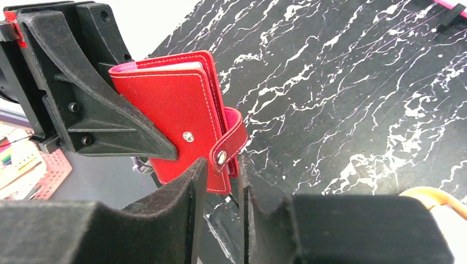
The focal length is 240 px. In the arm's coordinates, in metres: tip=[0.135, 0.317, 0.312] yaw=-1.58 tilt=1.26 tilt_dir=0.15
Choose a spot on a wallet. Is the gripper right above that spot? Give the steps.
Wallet: at (167, 84)
Where the gripper would land: (304, 199)
Error right in the image ≈ -0.023 m
Error up in the image ≈ 0.046 m
Image right, in the arm's axes = (cos(yaw), sin(yaw)) = (cos(-1.58), sin(-1.58)) = (-0.009, -1.000)
Image up, in the arm's axes = (-sin(yaw), cos(yaw)) = (1.000, -0.009)
Move = error right × image right + error up × image up = -0.023 × (-0.009, -1.000) + 0.046 × (1.000, -0.009) = (0.046, 0.023) m
Goal = tip + move = (0.135, 0.317) + (0.046, 0.023) = (0.181, 0.340) m
Distance to move = √(0.046² + 0.023²) = 0.051 m
Lined up (within 0.02 m)? 0.051 ≥ 0.02, so no
